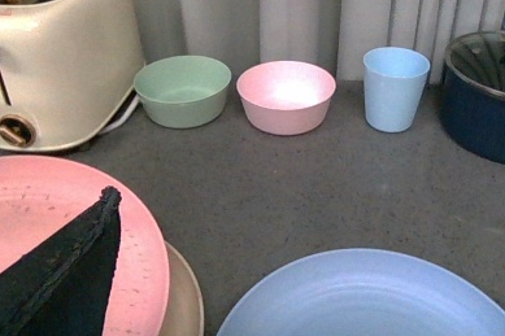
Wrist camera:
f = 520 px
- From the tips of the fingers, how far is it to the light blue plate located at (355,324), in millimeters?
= 326
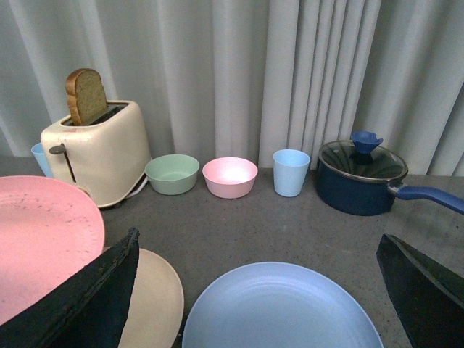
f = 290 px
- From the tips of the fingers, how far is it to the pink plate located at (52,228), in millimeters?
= 305
